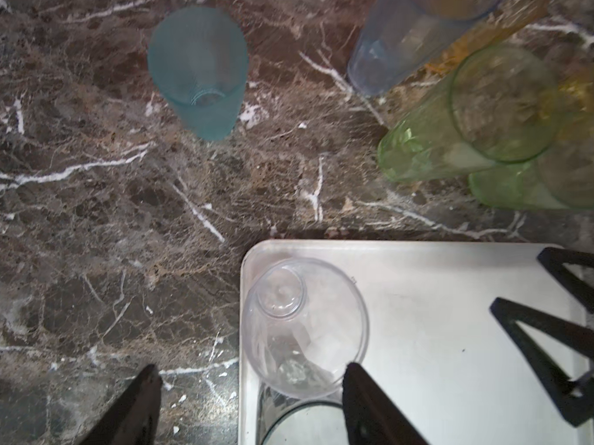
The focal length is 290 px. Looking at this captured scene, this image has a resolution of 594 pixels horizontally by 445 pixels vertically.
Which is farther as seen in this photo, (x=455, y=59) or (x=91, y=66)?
(x=455, y=59)

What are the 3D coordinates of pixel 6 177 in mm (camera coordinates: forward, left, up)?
(281, 326, 47)

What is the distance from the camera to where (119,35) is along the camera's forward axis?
313 mm

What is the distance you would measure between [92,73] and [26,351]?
300 millimetres

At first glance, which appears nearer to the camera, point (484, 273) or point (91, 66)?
point (91, 66)

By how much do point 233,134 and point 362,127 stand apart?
0.15 m

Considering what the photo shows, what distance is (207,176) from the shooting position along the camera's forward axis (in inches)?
12.79

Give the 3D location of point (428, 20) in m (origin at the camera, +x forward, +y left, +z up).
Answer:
(0.233, -0.095, 0.141)

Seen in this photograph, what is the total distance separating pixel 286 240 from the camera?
1.086 ft

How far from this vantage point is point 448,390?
36.1 cm

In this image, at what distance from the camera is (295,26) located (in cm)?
35.4

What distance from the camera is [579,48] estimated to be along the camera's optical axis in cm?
42.0

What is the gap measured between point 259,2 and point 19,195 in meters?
0.35

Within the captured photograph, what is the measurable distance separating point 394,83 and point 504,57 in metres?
0.10

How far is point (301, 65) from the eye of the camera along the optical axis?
0.35 metres

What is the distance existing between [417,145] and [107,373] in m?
0.38

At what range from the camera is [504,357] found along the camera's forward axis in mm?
375

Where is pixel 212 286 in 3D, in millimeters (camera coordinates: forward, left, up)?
(320, 96, -66)

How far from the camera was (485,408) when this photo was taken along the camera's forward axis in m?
0.37

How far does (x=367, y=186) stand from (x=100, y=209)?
1.009 ft

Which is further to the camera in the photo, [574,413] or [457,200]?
[457,200]
